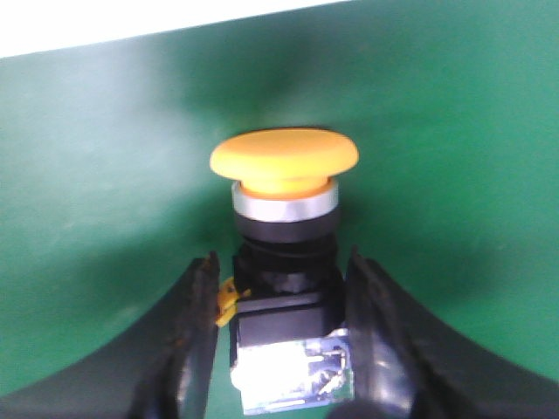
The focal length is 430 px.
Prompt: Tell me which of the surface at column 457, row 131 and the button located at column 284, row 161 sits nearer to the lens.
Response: the button located at column 284, row 161

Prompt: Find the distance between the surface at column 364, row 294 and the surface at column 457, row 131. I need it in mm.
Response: 68 mm

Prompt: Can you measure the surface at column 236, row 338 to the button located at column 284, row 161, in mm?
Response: 53 mm

